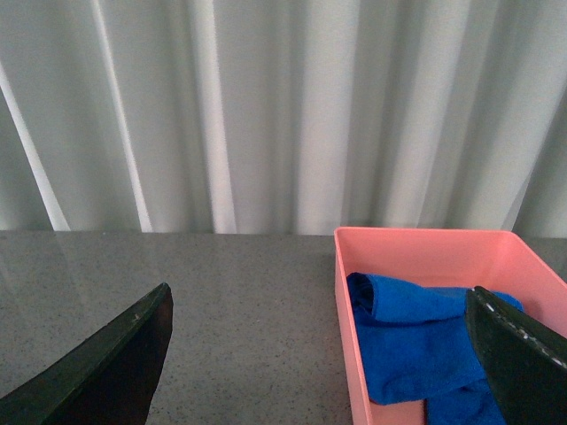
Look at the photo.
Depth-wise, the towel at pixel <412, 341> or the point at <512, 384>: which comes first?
The point at <512, 384>.
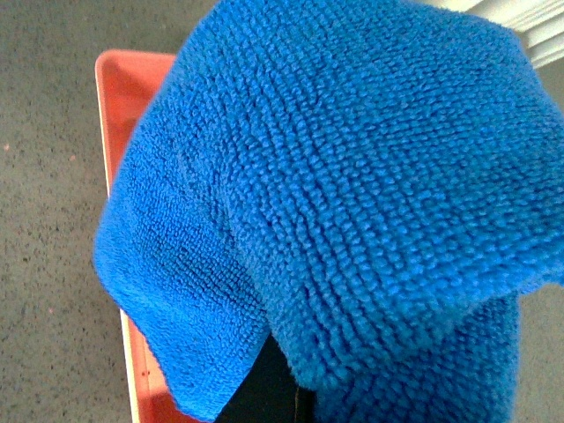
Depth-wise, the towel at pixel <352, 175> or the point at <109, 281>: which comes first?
The towel at pixel <352, 175>.
